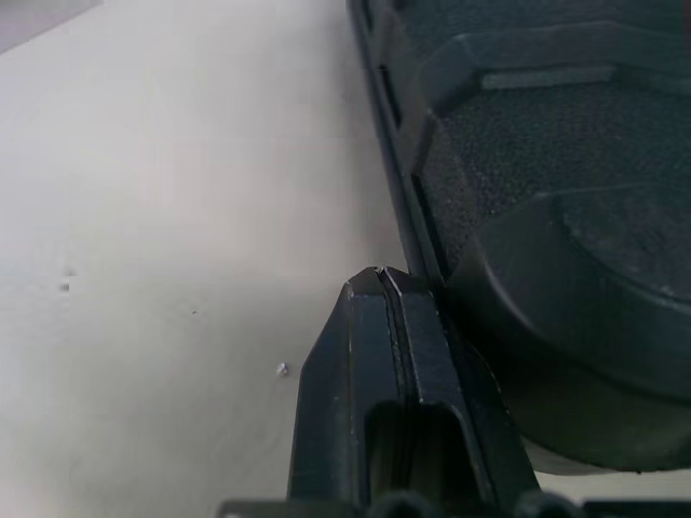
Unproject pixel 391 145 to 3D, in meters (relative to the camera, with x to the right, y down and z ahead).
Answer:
(0.013, -0.032, 0.120)

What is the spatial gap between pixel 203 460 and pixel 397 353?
0.069 m

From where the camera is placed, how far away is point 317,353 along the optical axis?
0.223ft

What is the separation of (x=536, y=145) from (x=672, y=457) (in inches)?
2.19

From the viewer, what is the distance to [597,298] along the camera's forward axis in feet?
0.194

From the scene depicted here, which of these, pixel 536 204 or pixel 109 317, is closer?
pixel 536 204

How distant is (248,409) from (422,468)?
0.060 meters

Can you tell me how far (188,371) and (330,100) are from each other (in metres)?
0.118

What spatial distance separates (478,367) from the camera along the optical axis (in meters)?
0.065

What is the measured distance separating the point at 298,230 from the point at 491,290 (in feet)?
0.273

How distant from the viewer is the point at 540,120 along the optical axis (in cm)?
8.1

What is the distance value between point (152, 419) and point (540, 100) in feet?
0.384

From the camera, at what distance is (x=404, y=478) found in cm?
6.5

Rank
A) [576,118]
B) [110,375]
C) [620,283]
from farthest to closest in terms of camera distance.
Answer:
[110,375] → [576,118] → [620,283]

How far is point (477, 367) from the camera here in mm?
64

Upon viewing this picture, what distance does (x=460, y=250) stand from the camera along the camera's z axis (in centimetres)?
7.9

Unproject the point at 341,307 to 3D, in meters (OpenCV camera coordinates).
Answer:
(-0.001, 0.008, 0.074)

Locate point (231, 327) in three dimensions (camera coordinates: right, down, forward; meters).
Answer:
(-0.032, 0.019, 0.121)

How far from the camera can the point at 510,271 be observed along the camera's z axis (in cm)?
6.4

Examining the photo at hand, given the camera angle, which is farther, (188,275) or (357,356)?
(188,275)

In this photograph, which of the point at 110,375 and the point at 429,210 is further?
the point at 110,375

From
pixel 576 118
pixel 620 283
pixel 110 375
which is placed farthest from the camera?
pixel 110 375

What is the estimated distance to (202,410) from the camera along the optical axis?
0.361 ft
